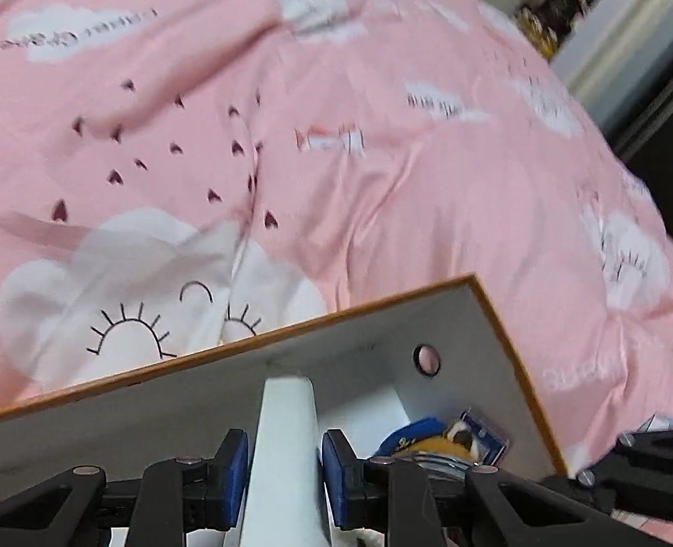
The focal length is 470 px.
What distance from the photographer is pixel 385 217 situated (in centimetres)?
38.7

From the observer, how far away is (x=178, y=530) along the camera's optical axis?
0.067 m

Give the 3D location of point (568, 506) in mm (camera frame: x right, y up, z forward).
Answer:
(45, -41, 72)

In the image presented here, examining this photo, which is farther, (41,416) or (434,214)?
(434,214)

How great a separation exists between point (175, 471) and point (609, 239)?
0.576 meters

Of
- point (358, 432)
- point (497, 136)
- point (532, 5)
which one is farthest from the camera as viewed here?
point (532, 5)

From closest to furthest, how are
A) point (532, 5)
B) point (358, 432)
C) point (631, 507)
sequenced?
1. point (631, 507)
2. point (358, 432)
3. point (532, 5)

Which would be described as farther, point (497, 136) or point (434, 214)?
point (497, 136)

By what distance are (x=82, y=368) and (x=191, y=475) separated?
0.186 m

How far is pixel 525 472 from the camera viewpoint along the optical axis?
264 millimetres

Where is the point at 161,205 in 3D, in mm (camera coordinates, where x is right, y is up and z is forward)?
(-115, 47, 296)

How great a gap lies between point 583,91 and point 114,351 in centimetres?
340.3

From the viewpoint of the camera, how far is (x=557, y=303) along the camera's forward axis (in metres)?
0.339

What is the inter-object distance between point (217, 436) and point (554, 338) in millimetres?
249

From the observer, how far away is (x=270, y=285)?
335 millimetres

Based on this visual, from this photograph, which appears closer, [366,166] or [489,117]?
[366,166]

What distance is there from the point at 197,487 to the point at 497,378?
224 millimetres

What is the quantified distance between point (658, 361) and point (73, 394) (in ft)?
1.391

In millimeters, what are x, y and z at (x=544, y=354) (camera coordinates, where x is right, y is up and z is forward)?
(154, -56, 319)

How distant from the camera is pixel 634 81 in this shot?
65.36 inches

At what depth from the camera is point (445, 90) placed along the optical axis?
703mm

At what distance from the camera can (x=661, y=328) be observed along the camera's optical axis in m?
0.482

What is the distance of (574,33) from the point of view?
9.377 feet
